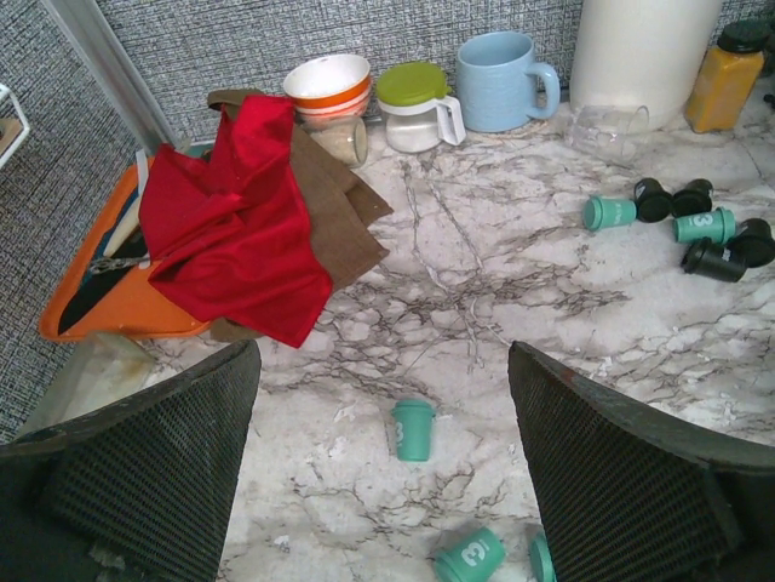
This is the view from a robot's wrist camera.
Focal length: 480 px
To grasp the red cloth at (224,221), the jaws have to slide left.
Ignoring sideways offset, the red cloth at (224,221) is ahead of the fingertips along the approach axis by 302mm.
